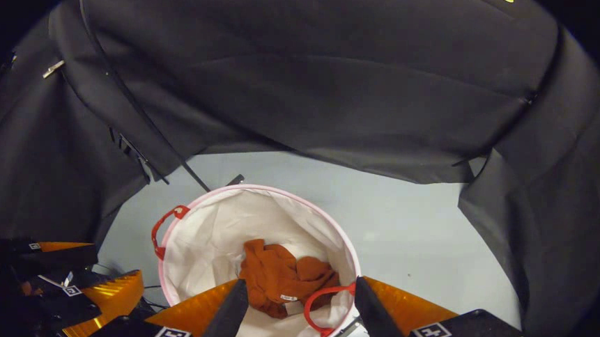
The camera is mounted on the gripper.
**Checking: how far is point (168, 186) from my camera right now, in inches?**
~44.8 in

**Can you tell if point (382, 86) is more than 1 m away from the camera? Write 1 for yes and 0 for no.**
0

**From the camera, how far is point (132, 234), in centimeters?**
~101.0 cm

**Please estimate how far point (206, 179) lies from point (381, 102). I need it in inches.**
~36.4 in

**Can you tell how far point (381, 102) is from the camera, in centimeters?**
~68.8 cm

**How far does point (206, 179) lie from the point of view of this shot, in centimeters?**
~110.4 cm

